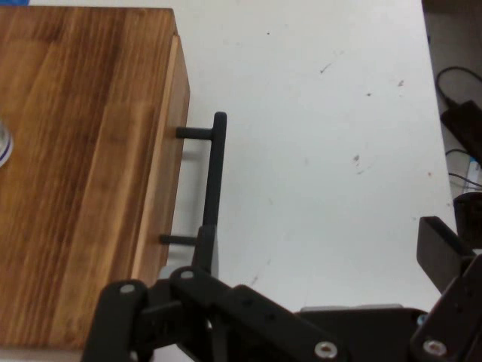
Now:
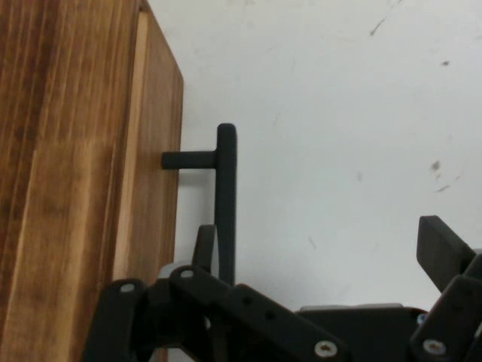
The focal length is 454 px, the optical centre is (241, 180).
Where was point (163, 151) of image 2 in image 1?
[177, 126]
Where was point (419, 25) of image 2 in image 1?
[353, 70]
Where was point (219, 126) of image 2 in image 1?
[216, 113]
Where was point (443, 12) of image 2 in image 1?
[370, 63]
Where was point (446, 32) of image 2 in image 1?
[370, 76]
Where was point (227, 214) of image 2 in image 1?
[218, 167]
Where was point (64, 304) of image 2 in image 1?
[122, 190]
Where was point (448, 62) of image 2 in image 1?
[370, 94]
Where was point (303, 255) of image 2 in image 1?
[265, 207]
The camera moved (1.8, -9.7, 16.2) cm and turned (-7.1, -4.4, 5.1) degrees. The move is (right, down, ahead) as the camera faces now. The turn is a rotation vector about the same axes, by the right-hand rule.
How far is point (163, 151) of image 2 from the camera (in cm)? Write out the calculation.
Match in image 1: (177, 126)
Lens distortion: small
With the camera's turn undone = (177, 126) rotated by (7.1, 4.4, -5.1) degrees = (204, 73)
Disparity in y = 73 - 151 = -78 px
Pixels from centre = 73 - 180 = -107 px
Depth = (focal length * move down - pixels from centre * move ahead) / disparity = (454 * (-9.7) - (-107) * 16.2) / (-78) = (-4403.8 - (-1733.4)) / (-78) = -2670.4 / (-78) = 34.2 cm
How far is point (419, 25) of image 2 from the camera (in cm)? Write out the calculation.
Match in image 1: (353, 70)
Lens distortion: small
With the camera's turn undone = (353, 70) rotated by (7.1, 4.4, -5.1) degrees = (383, -7)
Disparity in x = 383 - 419 = -36 px
Pixels from centre = 383 - 241 = 142 px
Depth = (focal length * move right - pixels from centre * move ahead) / disparity = (454 * 1.8 - 142 * 16.2) / (-36) = (817.2 - 2300.4) / (-36) = -1483.2 / (-36) = 41.2 cm
